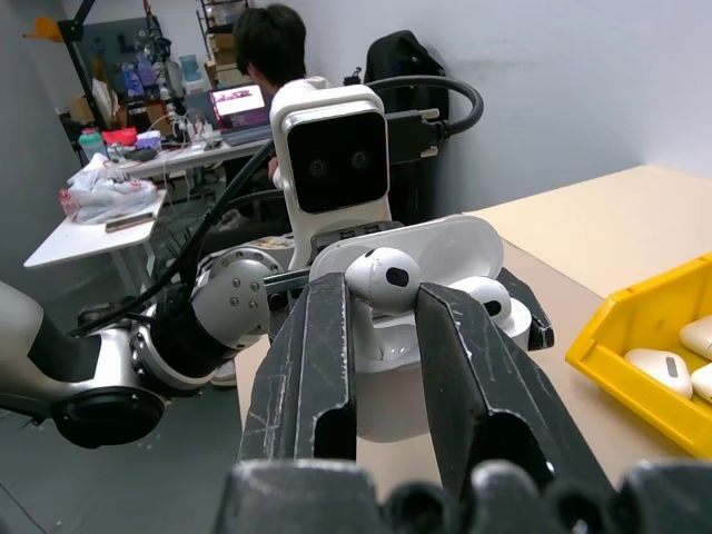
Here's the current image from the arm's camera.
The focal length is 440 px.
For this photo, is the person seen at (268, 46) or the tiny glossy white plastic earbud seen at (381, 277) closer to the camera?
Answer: tiny glossy white plastic earbud
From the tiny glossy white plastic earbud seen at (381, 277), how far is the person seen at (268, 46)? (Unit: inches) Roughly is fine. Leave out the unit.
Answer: 51
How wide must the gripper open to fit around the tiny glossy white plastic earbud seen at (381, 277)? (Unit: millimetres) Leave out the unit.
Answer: 16
